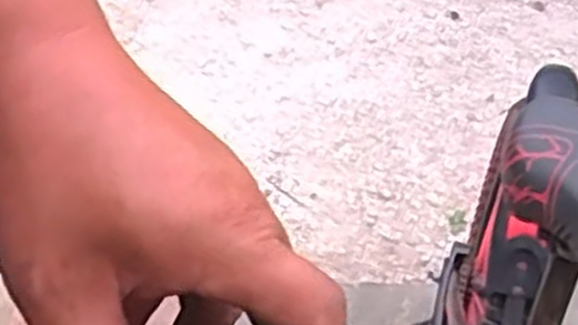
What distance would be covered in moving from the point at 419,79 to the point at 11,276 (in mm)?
1610

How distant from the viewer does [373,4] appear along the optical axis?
199.8 cm

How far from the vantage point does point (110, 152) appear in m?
0.26

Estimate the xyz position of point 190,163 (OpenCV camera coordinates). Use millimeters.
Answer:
(-30, 0, 276)

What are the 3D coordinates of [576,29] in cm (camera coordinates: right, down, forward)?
(63.3, -29.3, 188.5)

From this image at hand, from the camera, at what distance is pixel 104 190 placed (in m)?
0.26

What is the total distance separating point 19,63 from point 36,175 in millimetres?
33

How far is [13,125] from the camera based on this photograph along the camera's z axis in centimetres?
26.6

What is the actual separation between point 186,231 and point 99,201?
1.04 inches

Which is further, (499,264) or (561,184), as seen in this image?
(499,264)

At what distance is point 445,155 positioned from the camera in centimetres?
166.6

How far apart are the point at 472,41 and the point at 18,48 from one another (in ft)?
5.59

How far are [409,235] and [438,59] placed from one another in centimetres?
48.3

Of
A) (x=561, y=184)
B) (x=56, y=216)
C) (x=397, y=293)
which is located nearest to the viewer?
(x=56, y=216)

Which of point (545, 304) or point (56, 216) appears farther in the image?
point (545, 304)

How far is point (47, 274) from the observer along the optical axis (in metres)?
0.27

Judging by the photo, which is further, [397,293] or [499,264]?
[397,293]

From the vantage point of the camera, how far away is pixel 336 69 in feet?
6.24

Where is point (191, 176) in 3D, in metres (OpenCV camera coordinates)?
(-0.029, 0.004, 0.273)

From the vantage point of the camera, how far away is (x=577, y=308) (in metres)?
1.35

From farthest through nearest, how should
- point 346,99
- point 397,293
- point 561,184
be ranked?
1. point 346,99
2. point 397,293
3. point 561,184

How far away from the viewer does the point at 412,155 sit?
1.69 m

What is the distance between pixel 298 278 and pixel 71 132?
0.267 ft
